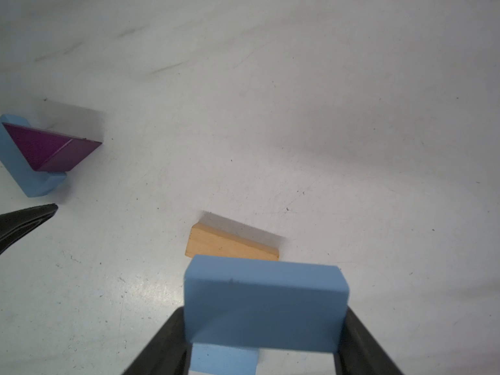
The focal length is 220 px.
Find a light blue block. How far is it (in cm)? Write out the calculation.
Pixel: (255, 304)
Edge pixels: (184, 298), (345, 311)
Size in pixels = sqrt((345 - 184)^2 + (311 - 298)^2) = 162 px
True size ≈ 6.0 cm
Distance = focal length * true size / size in pixels = 220 * 6.0 / 162 = 8.1 cm
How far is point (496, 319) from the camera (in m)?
0.19
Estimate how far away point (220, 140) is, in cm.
18.3
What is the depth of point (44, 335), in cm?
20.6
